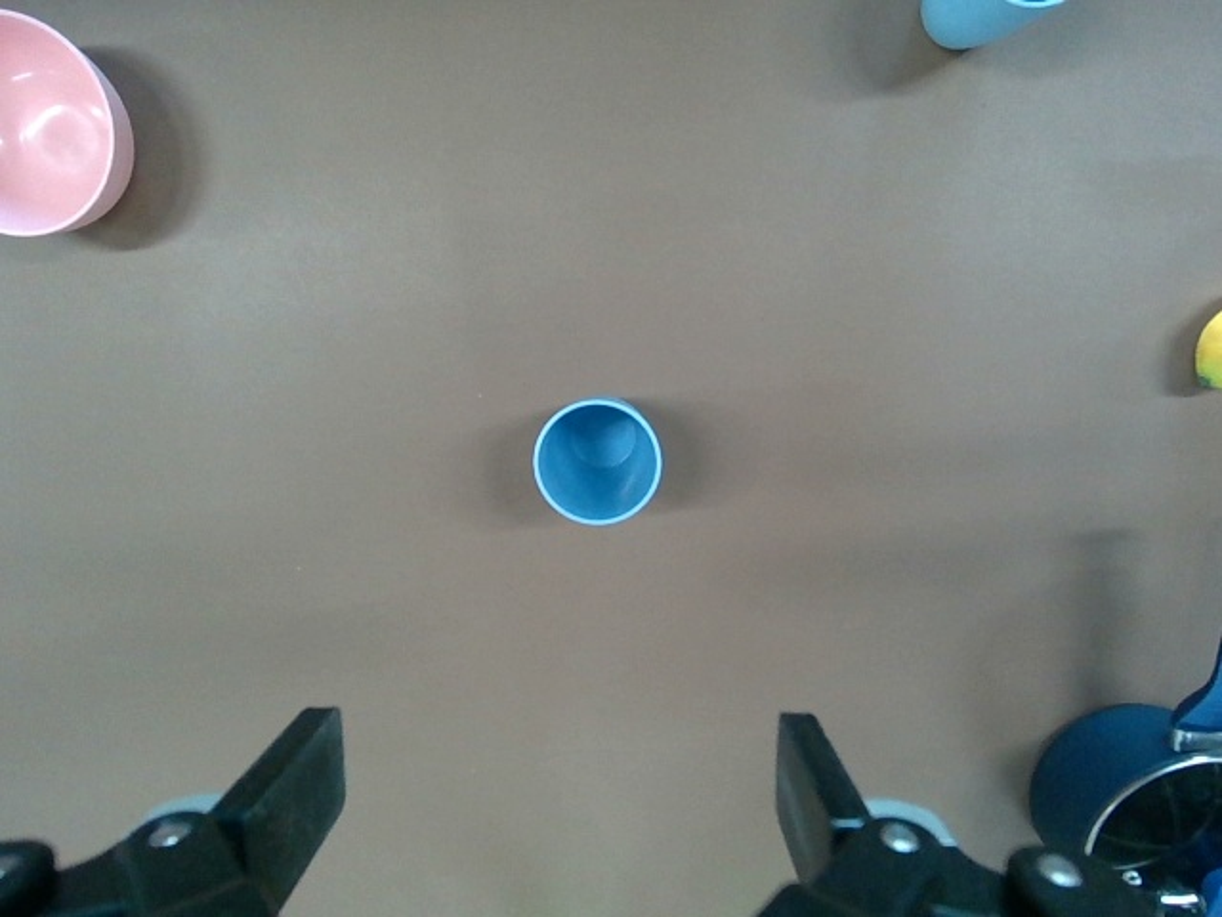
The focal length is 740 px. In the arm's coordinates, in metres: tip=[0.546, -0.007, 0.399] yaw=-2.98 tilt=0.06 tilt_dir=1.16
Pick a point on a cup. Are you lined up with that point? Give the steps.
Cup: at (596, 449)
Spot straight below the gripper: (613, 453)
Error right in the picture ≈ -0.013 m
Error up in the picture ≈ 0.003 m
Picture right, in the arm's axes = (cos(yaw), sin(yaw)) = (cos(-2.98), sin(-2.98)) = (-0.987, -0.161)
Picture up, in the arm's axes = (-sin(yaw), cos(yaw)) = (0.161, -0.987)
Move = error right × picture right + error up × picture up = -0.013 × (-0.987, -0.161) + 0.003 × (0.161, -0.987) = (0.013, -0.001) m
Goal = tip + move = (0.546, -0.007) + (0.013, -0.001) = (0.559, -0.008) m
Length of the move = √(0.013² + (-0.001)²) = 0.013 m
Lined up (within 0.02 m)? 0.013 < 0.02, so yes
